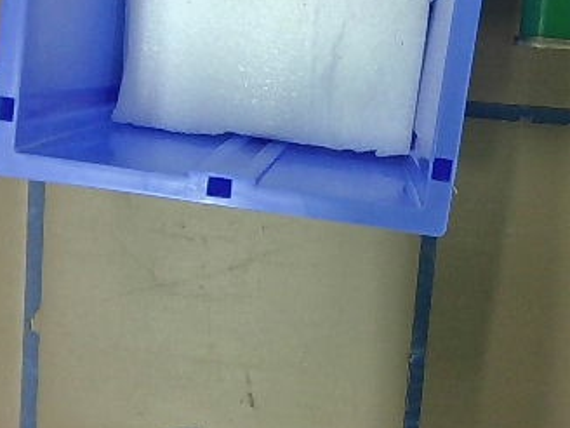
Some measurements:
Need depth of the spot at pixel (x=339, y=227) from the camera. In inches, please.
19.2 inches.
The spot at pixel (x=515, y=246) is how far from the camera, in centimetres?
47.9 centimetres.
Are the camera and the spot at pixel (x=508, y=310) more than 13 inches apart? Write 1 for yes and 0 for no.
1
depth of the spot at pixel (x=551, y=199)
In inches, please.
18.5 inches.
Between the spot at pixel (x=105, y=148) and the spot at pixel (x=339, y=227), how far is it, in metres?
0.154 metres.
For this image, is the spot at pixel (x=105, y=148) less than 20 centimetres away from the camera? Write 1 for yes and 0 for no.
0
